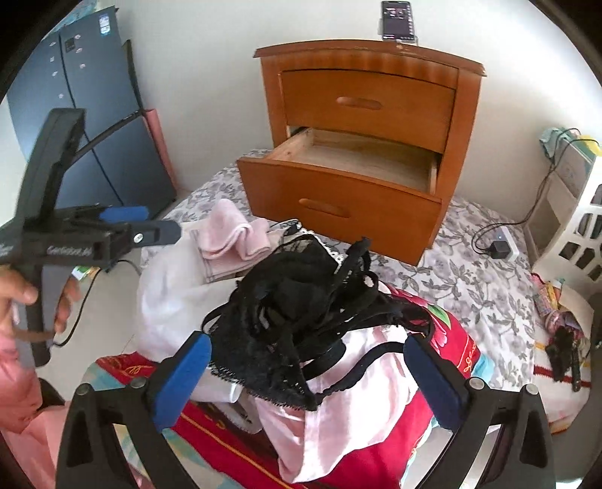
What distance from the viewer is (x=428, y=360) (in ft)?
0.266

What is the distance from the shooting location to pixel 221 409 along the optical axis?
0.207m

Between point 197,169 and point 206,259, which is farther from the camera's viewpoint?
point 197,169

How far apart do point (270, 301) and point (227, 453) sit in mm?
151

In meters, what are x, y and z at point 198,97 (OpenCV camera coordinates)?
(-0.568, -0.903, 0.907)

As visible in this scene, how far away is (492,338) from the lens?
382 millimetres

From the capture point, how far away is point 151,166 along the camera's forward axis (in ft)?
4.115

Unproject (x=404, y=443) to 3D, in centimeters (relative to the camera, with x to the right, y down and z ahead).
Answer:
(10.2, 18.2, 16.6)

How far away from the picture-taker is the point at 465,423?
44 mm

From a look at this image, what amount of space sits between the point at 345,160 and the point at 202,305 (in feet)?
1.637

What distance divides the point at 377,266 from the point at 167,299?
0.463m

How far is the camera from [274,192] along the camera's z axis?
0.428 metres

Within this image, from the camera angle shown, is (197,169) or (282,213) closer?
(282,213)

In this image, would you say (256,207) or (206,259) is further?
(256,207)

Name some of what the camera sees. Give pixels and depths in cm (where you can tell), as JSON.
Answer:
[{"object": "black lace underwear", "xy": [286, 320]}, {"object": "red cloth", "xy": [444, 339], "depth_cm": 23.9}, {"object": "pale pink satin garment", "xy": [339, 405], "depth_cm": 14.3}]

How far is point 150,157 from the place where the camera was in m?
1.218

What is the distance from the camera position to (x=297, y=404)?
0.436 ft

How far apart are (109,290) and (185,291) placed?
4.800 ft
